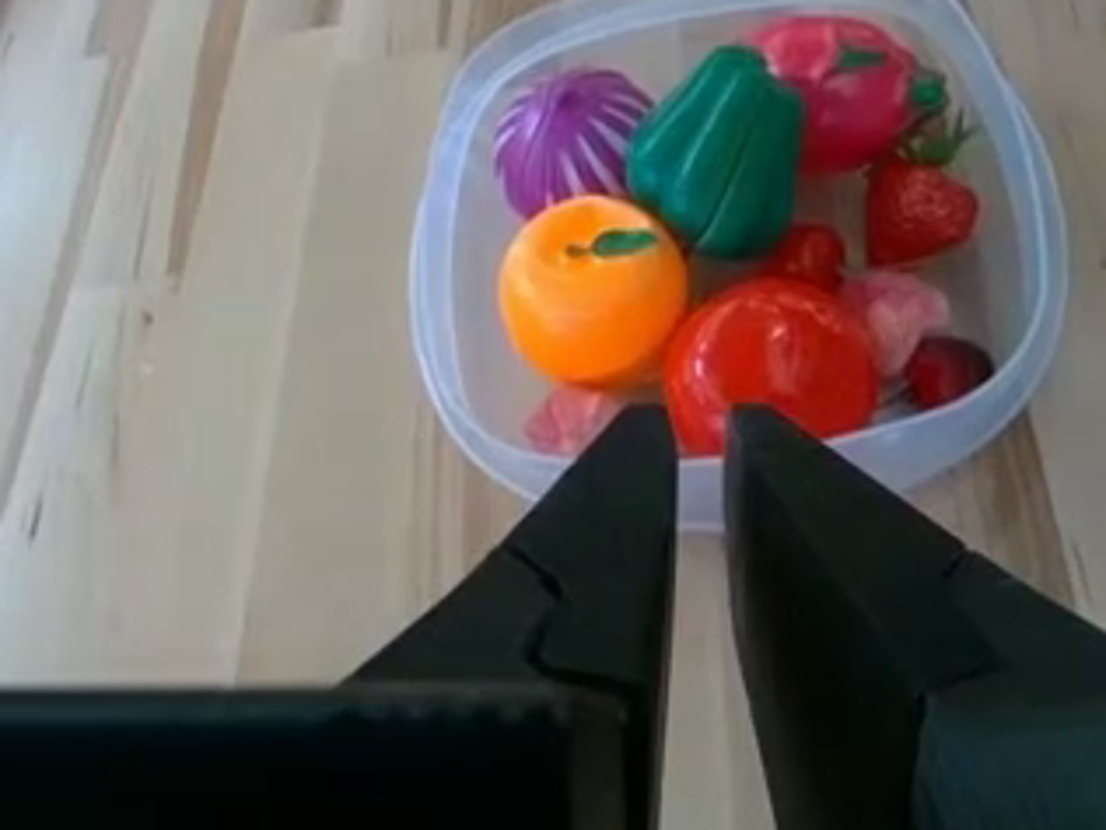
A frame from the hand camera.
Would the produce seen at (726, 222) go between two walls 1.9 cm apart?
no
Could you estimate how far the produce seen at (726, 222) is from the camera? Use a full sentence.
From the lens, the produce seen at (726, 222) is about 30.3 cm away.
